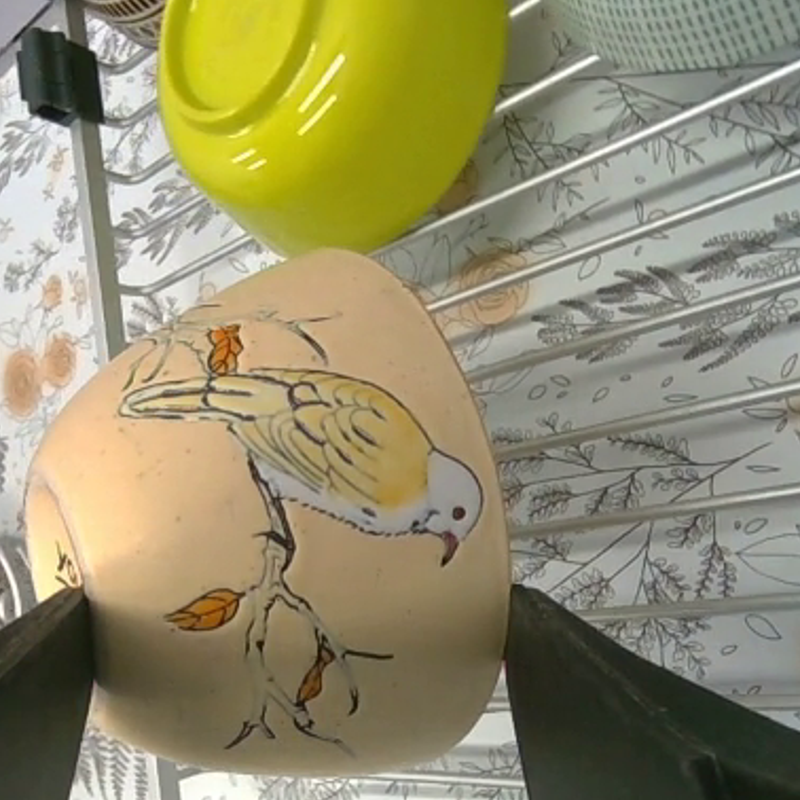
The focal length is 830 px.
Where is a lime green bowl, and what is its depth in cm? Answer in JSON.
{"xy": [324, 108], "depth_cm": 21.3}
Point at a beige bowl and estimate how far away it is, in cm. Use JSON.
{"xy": [269, 500], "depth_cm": 13.3}
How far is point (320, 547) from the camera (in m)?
0.132
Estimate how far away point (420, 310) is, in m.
0.149
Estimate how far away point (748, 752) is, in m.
0.076
